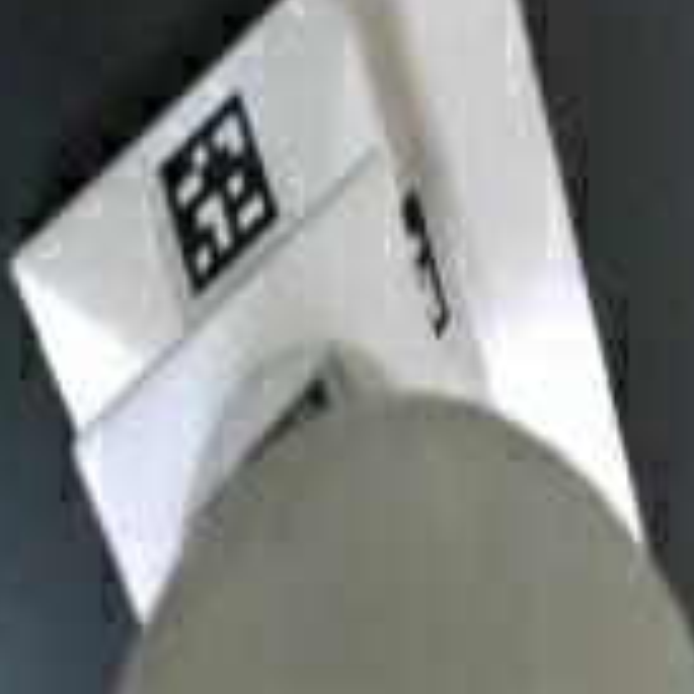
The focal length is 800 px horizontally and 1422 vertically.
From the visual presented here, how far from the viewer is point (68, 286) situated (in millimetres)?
176

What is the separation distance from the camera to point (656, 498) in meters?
0.221

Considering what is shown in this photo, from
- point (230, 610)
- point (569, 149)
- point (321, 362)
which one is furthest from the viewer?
point (569, 149)

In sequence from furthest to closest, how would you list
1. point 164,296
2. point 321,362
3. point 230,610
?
point 164,296 > point 321,362 > point 230,610

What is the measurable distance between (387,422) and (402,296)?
0.062 m

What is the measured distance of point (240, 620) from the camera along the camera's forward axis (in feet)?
0.212

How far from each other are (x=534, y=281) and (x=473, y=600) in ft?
0.374

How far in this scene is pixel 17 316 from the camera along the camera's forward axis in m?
0.187

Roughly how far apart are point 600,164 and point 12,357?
5.76 inches

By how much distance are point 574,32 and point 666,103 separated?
27 millimetres

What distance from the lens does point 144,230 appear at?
17.5 centimetres

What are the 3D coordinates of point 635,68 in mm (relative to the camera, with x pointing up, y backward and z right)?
(39, -203, 73)

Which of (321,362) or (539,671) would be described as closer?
(539,671)

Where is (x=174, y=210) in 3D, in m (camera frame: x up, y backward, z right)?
(0.017, -0.175, -0.037)

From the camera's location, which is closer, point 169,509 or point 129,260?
point 169,509

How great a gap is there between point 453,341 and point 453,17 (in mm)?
47

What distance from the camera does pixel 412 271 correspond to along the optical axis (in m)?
0.133

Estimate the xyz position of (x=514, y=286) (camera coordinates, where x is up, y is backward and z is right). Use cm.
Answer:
(0.7, -17.3, 3.6)

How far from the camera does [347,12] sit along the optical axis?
0.177m

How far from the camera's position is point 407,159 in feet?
0.604

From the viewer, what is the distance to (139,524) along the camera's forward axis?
0.133 meters

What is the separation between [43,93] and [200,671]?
138 millimetres

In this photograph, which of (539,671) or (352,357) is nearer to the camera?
(539,671)
